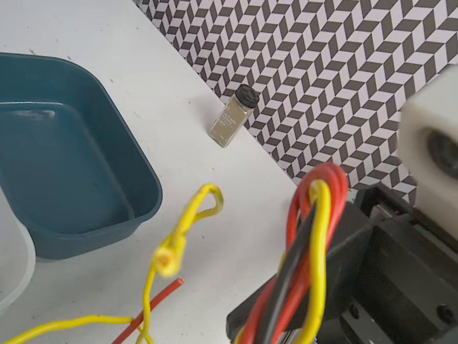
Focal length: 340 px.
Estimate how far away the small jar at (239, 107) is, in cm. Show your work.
True size: about 11.4 cm
Opposite edges: (215, 139), (253, 89)
Size in pixels = sqrt((253 - 215)^2 + (139 - 89)^2) = 63 px
Depth = focal length * true size / size in pixels = 340 * 11.4 / 63 = 61.5 cm
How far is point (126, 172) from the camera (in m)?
0.473
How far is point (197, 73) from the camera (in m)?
0.819
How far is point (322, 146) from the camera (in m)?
0.717
